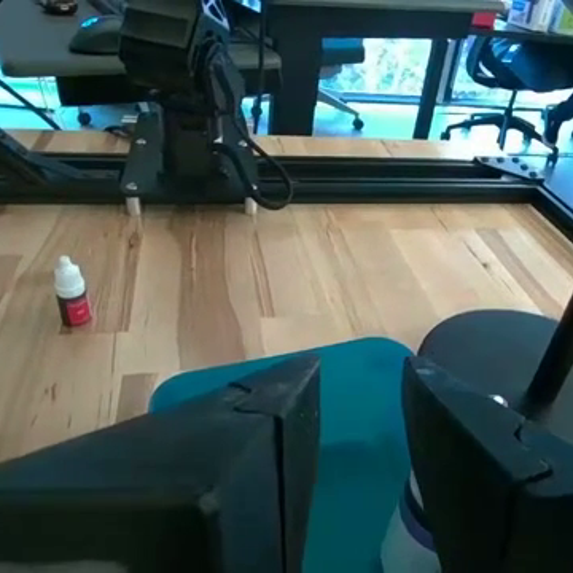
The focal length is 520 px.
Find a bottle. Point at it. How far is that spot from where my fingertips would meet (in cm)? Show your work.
Where the fingertips would meet: at (367, 375), depth: about 10.9 cm
Bottle: at (70, 284), depth: about 32.4 cm
Forward = object depth - fingertip depth = 32.4 - 10.9 = 21.5 cm
Right of the fingertips: about -16.7 cm
Down from the fingertips: about -2.1 cm
Total distance = sqrt(forward^2 + right^2 + down^2) = sqrt(21.5^2 + (-16.7)^2 + (-2.1)^2) = 27.3 cm
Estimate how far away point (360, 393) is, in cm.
26.4
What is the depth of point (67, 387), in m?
0.300
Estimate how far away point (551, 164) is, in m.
2.973
